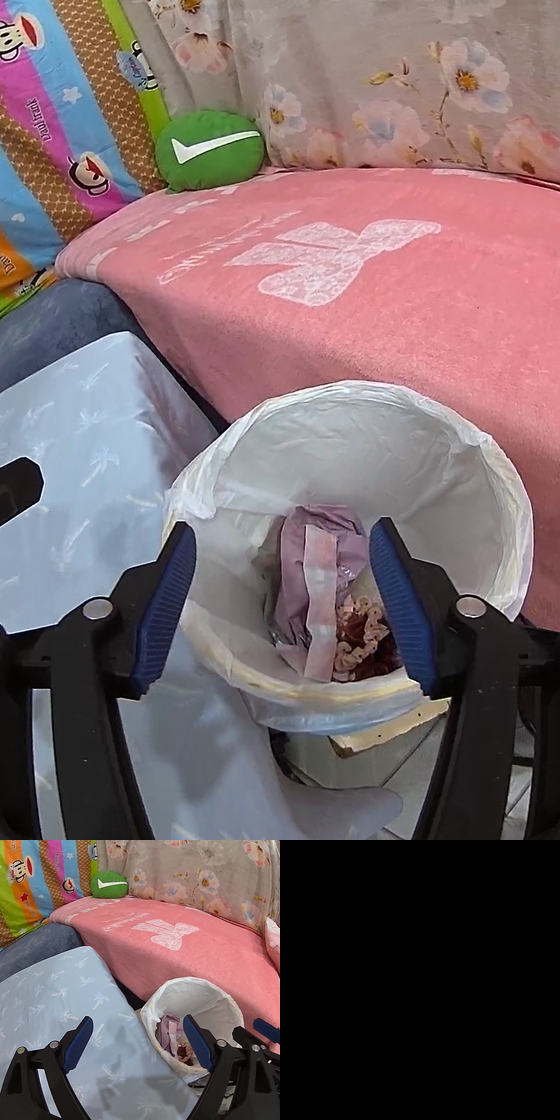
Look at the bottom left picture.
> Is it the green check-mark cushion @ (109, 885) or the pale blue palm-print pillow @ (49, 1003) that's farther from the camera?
the green check-mark cushion
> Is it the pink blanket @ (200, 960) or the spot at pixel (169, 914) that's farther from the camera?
the spot at pixel (169, 914)
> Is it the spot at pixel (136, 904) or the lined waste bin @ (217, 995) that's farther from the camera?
the spot at pixel (136, 904)
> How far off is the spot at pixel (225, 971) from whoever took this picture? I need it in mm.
344 mm
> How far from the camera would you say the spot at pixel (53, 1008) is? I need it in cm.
28.2 cm
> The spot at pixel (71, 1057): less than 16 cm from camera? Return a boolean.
true
